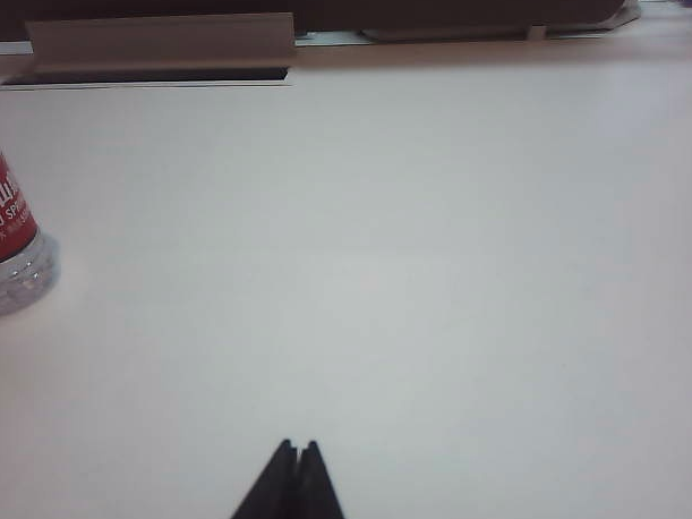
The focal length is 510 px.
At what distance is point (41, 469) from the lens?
227 millimetres

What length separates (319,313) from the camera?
0.30 metres

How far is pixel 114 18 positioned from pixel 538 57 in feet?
1.80

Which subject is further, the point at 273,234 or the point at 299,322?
the point at 273,234

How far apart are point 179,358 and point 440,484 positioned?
147mm

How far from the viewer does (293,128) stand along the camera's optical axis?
50.5 centimetres

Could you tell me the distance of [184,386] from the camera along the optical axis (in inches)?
10.19

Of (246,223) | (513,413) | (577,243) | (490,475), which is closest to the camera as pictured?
(490,475)

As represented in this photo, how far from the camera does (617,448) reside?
0.22 meters

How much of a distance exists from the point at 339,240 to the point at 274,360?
111 mm

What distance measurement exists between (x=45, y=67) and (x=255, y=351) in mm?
649

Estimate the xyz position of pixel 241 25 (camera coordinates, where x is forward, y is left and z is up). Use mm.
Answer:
(671, 134, 302)

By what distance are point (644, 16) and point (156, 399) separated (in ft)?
2.78

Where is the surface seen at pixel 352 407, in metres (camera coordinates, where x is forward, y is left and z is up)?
(0.243, -0.003, -0.070)

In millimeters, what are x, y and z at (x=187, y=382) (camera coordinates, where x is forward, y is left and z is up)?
(261, 80, -62)

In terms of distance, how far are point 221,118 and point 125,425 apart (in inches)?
14.58

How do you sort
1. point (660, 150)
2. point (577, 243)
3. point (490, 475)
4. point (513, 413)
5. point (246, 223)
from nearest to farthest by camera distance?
point (490, 475), point (513, 413), point (577, 243), point (246, 223), point (660, 150)

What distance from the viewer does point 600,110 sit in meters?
0.50

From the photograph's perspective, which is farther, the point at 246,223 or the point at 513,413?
the point at 246,223

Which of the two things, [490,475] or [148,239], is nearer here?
[490,475]

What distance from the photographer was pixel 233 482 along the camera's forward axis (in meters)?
0.22

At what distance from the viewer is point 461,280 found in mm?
312

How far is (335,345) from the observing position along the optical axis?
0.28 metres
